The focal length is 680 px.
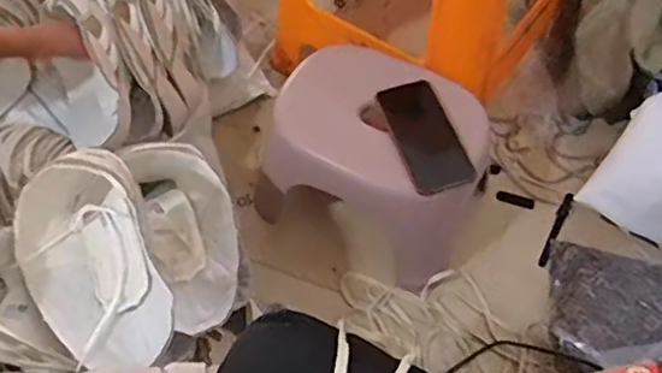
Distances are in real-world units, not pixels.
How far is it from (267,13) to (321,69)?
0.403m

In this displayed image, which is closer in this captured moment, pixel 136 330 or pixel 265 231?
pixel 136 330

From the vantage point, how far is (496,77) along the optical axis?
1.051m

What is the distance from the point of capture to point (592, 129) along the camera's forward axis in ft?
3.753

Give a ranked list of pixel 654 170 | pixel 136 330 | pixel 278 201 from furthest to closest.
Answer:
pixel 278 201, pixel 654 170, pixel 136 330

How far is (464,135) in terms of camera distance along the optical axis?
843 mm

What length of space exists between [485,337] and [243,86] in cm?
53.9

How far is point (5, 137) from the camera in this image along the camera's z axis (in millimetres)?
897

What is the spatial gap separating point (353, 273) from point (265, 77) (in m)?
0.372

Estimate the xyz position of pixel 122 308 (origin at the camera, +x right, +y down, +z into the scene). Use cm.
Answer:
(-21.1, 12.4, 68.6)

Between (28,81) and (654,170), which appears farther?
(28,81)

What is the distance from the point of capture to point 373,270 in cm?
94.6

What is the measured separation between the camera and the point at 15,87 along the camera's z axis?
1.037 m

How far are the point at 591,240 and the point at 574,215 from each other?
42 millimetres

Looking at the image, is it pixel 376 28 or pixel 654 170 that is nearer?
pixel 654 170

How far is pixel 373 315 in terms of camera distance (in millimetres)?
908

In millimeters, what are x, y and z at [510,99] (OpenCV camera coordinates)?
(293, -142, 1102)

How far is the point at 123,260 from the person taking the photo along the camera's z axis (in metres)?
0.705

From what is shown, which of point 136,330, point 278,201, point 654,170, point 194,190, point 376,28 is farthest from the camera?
point 376,28

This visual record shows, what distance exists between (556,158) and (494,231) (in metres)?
0.192

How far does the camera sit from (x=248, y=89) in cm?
110.0

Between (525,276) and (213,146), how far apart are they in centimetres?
50.9

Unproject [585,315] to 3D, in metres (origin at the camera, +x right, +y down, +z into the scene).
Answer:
(0.330, 0.168, 0.879)
